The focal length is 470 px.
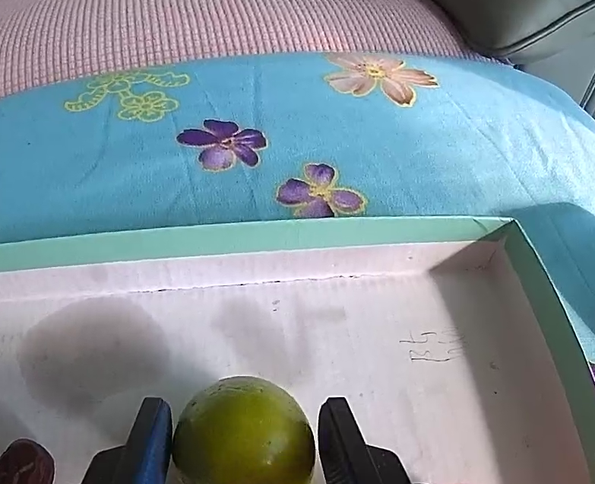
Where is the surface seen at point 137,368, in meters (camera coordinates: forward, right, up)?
(0.155, -0.057, -0.045)

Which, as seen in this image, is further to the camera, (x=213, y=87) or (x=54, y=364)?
(x=213, y=87)

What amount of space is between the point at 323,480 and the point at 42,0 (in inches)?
20.08

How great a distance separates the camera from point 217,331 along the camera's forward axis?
168 millimetres

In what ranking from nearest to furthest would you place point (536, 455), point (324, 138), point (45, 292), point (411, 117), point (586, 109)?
point (536, 455)
point (45, 292)
point (324, 138)
point (411, 117)
point (586, 109)

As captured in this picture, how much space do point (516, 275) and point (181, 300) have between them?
0.453 ft

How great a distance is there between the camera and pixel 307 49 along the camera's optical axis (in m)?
0.363

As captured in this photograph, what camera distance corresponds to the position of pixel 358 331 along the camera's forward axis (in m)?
0.174

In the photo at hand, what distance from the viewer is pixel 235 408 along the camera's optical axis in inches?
3.85

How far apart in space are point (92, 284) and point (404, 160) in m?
0.173

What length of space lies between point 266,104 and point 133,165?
91 mm

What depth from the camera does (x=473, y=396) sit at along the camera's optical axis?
159 mm

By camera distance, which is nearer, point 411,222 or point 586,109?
point 411,222

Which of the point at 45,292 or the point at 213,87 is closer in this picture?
the point at 45,292

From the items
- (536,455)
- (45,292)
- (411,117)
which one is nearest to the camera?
(536,455)

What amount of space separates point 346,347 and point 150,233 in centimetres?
8.3

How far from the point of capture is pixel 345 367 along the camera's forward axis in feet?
0.535

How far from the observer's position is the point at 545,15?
38.5cm

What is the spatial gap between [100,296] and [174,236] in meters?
0.042

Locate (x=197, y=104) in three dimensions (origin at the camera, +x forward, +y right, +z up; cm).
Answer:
(27.0, -5.8, 8.4)

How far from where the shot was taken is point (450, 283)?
0.635ft

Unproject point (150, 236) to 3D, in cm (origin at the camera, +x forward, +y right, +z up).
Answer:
(16.1, -5.3, 0.3)

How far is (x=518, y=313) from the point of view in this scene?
0.178 m
